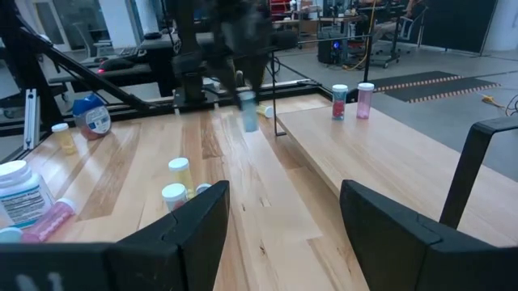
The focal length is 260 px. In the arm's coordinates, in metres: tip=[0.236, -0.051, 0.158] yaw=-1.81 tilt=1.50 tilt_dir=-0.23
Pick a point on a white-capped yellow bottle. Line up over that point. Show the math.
White-capped yellow bottle: pixel (179, 165)
Going straight down, the gripper lands: below the image
Error right in the image ≈ -0.131 m
Error up in the image ≈ 0.215 m
Image right, in the arm's axes = (cos(yaw), sin(yaw)) = (cos(-1.81), sin(-1.81)) = (-0.237, -0.972)
Image up, in the arm's axes = (-sin(yaw), cos(yaw)) = (0.972, -0.237)
Move = error right × image right + error up × image up = -0.131 × (-0.237, -0.972) + 0.215 × (0.972, -0.237) = (0.240, 0.076) m
New position = tip + move = (0.236, -0.051) + (0.240, 0.076) = (0.476, 0.025) m
Length of the move = √(0.240² + 0.076²) = 0.252 m
Lined up before moving (within 0.02 m)? 0.252 ≥ 0.02, so no
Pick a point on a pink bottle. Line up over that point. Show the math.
Pink bottle: pixel (366, 87)
Going straight down, the gripper lands: below the image
Error right in the image ≈ 0.168 m
Error up in the image ≈ 0.370 m
Image right, in the arm's axes = (cos(yaw), sin(yaw)) = (cos(-1.81), sin(-1.81)) = (-0.237, -0.972)
Image up, in the arm's axes = (-sin(yaw), cos(yaw)) = (0.972, -0.237)
Move = error right × image right + error up × image up = 0.168 × (-0.237, -0.972) + 0.370 × (0.972, -0.237) = (0.320, -0.251) m
New position = tip + move = (0.236, -0.051) + (0.320, -0.251) = (0.556, -0.302) m
Length of the move = √(0.320² + (-0.251)²) = 0.407 m
Lined up before moving (within 0.02 m)? 0.407 ≥ 0.02, so no
